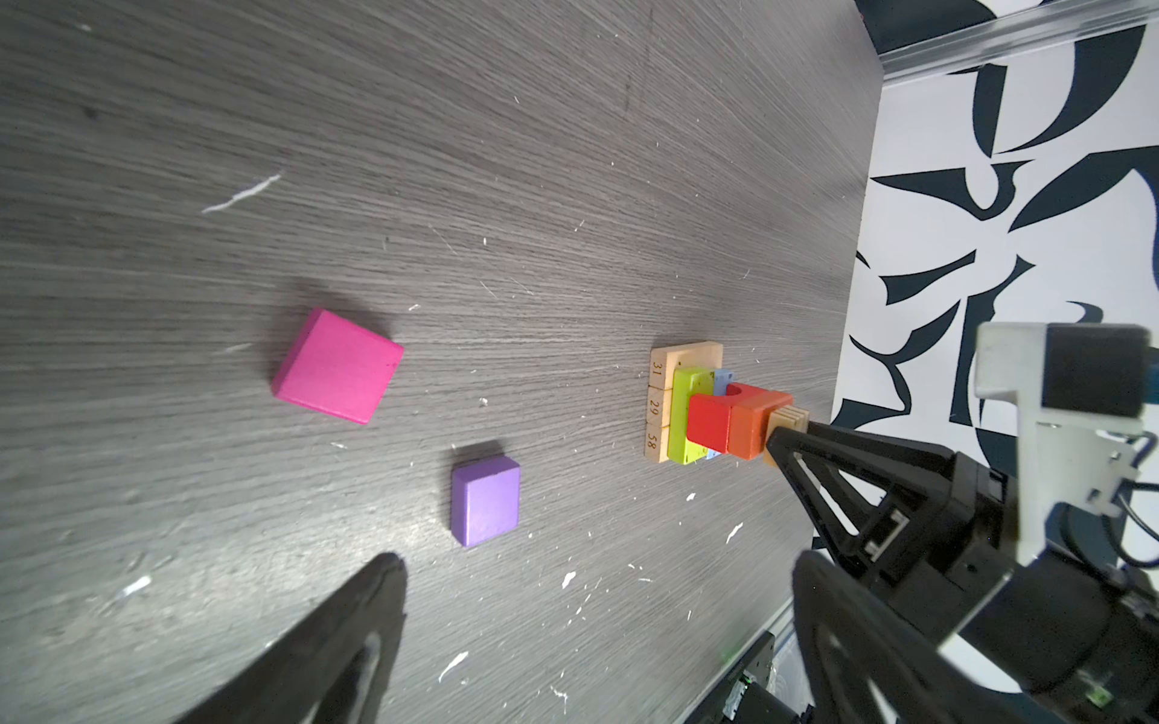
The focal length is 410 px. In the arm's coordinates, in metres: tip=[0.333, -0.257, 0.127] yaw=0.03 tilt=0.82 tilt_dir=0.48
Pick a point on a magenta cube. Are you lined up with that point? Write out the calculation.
Magenta cube: at (340, 365)
Spot straight below the gripper: (407, 445)
Error right in the image ≈ -0.026 m
Error up in the image ≈ 0.038 m
Image right, in the arm's axes = (cos(yaw), sin(yaw)) = (cos(0.03), sin(0.03)) = (1.000, 0.030)
Image up, in the arm's axes = (-sin(yaw), cos(yaw)) = (-0.030, 1.000)
Move = error right × image right + error up × image up = -0.026 × (1.000, 0.030) + 0.038 × (-0.030, 1.000) = (-0.027, 0.037) m
New position = tip + move = (0.333, -0.257) + (-0.027, 0.037) = (0.306, -0.220) m
Length of the move = √((-0.027)² + 0.037²) = 0.046 m
Lined up (within 0.02 m)? 0.046 ≥ 0.02, so no
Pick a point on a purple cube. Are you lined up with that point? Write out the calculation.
Purple cube: at (485, 484)
Spot straight below the gripper: (407, 445)
Error right in the image ≈ 0.027 m
Error up in the image ≈ -0.021 m
Image right, in the arm's axes = (cos(yaw), sin(yaw)) = (cos(0.03), sin(0.03)) = (1.000, 0.030)
Image up, in the arm's axes = (-sin(yaw), cos(yaw)) = (-0.030, 1.000)
Move = error right × image right + error up × image up = 0.027 × (1.000, 0.030) + (-0.021) × (-0.030, 1.000) = (0.028, -0.020) m
New position = tip + move = (0.333, -0.257) + (0.028, -0.020) = (0.361, -0.277) m
Length of the move = √(0.028² + (-0.020)²) = 0.034 m
Lined up (within 0.02 m)? 0.034 ≥ 0.02, so no
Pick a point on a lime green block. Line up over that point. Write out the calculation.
Lime green block: at (694, 378)
Spot straight below the gripper: (407, 445)
Error right in the image ≈ 0.177 m
Error up in the image ≈ 0.005 m
Image right, in the arm's axes = (cos(yaw), sin(yaw)) = (cos(0.03), sin(0.03)) = (1.000, 0.030)
Image up, in the arm's axes = (-sin(yaw), cos(yaw)) = (-0.030, 1.000)
Move = error right × image right + error up × image up = 0.177 × (1.000, 0.030) + 0.005 × (-0.030, 1.000) = (0.177, 0.010) m
New position = tip + move = (0.333, -0.257) + (0.177, 0.010) = (0.510, -0.247) m
Length of the move = √(0.177² + 0.010²) = 0.177 m
Lined up before the move (within 0.02 m)? 0.177 ≥ 0.02, so no
